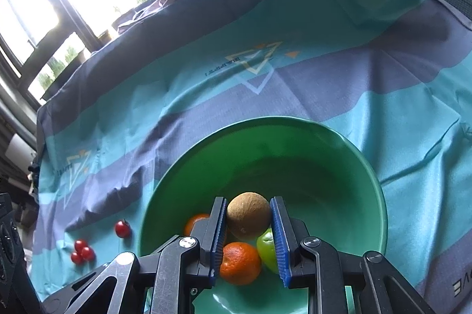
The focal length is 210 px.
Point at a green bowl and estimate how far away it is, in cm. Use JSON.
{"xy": [298, 160], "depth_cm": 21.4}
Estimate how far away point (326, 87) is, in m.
0.311
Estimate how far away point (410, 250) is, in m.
0.136
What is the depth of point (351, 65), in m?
0.327
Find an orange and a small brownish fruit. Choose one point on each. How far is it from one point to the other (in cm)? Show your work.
Orange: at (241, 263), depth ≈ 16.0 cm
Small brownish fruit: at (249, 210), depth ≈ 10.4 cm
Gap across the image ≈ 6.6 cm
Depth gap = 16.0 - 10.4 = 5.6 cm
Distance = √(gap across the image² + depth gap²) = √(6.6² + 5.6²) = 8.7 cm
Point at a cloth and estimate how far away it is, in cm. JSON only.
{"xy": [302, 30], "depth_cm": 42.4}
